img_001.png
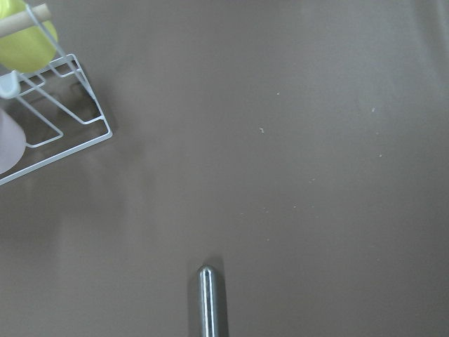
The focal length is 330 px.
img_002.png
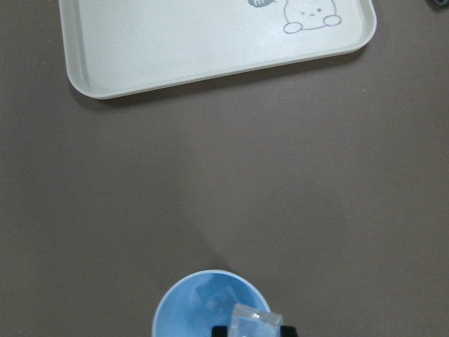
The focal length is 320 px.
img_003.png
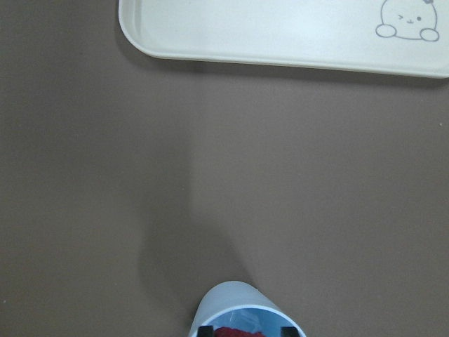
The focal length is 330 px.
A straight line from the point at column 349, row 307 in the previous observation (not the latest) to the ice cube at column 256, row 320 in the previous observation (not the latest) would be 16.4 centimetres long.
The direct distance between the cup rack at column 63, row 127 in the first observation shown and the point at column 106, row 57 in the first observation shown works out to 12.0 centimetres.
